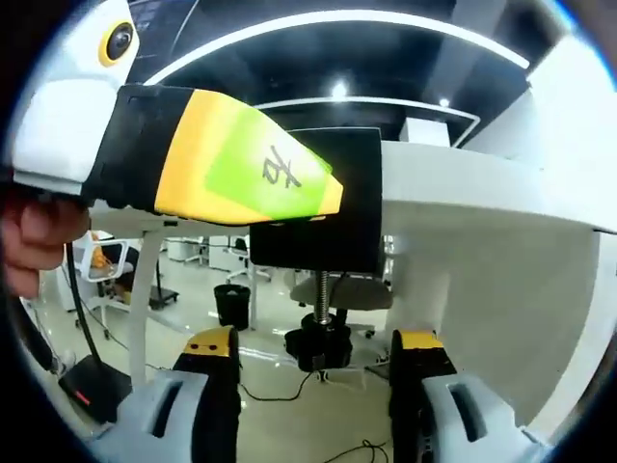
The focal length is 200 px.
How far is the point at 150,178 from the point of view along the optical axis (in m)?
0.039

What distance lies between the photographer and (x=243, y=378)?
72.6cm

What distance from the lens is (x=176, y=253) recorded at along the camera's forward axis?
10.223 ft

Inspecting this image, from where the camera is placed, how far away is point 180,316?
1.208 metres

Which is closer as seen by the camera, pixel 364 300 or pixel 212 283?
pixel 364 300

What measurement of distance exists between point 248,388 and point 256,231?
952 millimetres

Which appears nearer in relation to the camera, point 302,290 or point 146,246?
point 146,246

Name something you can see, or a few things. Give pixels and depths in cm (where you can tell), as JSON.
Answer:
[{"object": "screw knob", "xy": [318, 342]}, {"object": "white tabletop", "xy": [482, 183], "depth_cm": 6.3}, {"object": "black fixture", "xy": [359, 212], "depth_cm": 6.8}]

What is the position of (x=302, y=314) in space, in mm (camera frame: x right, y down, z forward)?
(-128, 691, 1597)

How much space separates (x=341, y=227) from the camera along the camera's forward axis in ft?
0.226

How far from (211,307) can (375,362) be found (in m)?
1.385

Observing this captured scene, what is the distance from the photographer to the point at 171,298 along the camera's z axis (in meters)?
1.416

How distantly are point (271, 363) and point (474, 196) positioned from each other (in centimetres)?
113.4

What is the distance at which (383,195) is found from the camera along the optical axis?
0.070 metres

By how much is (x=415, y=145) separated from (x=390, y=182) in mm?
19

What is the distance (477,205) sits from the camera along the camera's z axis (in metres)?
0.063

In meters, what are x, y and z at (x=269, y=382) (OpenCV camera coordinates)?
(-0.222, 0.694, 0.732)

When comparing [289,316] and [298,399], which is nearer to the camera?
[298,399]
